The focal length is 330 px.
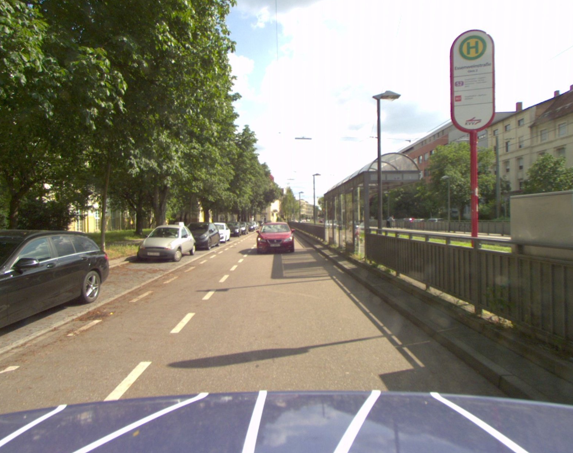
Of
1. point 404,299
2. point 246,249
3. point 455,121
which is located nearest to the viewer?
point 455,121

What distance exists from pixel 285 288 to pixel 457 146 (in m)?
51.7

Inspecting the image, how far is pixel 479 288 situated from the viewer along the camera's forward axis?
428 centimetres

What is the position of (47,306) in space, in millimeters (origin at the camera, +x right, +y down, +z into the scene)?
(-3835, 1272, 5069)

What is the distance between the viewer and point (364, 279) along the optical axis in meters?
8.39

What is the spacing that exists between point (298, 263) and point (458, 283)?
323 inches

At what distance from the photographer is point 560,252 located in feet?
10.3

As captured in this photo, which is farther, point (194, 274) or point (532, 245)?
point (194, 274)

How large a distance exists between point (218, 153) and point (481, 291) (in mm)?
19889

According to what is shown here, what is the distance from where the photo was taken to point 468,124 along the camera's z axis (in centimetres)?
467

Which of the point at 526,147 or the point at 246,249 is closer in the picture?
the point at 246,249

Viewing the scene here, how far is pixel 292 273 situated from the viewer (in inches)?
407

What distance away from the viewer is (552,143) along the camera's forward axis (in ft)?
167

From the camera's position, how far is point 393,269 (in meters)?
7.46

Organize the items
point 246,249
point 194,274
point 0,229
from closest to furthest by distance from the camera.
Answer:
point 194,274
point 246,249
point 0,229

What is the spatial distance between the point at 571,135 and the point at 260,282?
185ft

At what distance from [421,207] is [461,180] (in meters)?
26.3

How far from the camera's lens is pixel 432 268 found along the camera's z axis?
5.52m

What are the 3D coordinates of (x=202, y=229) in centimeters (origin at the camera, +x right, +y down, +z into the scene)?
(-538, 21, 2062)

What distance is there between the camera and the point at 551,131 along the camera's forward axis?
168 ft

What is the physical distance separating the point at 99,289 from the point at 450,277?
6639 millimetres

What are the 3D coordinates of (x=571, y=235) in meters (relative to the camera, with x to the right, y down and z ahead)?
(2.40, 0.07, 3.03)
